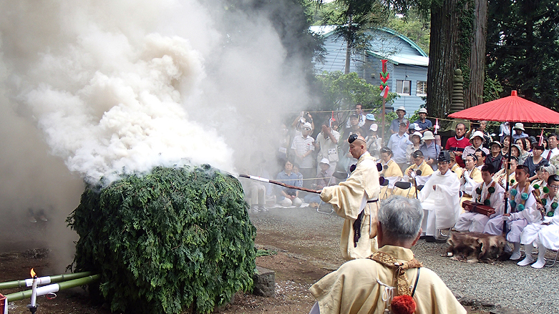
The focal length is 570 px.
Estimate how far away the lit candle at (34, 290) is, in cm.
399.4
